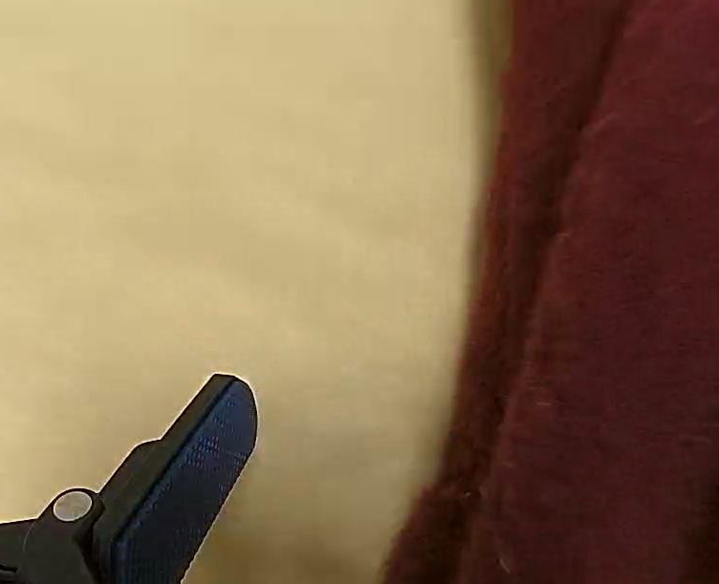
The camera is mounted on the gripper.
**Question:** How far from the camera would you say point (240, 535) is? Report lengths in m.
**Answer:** 0.138 m

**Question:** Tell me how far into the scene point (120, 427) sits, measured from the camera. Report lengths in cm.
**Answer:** 14.1 cm

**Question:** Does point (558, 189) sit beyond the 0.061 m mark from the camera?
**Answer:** yes

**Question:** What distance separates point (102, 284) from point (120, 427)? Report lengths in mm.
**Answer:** 36 mm

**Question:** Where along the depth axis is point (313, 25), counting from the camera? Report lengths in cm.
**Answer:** 15.3 cm

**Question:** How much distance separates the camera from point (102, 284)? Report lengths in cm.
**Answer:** 14.5 cm

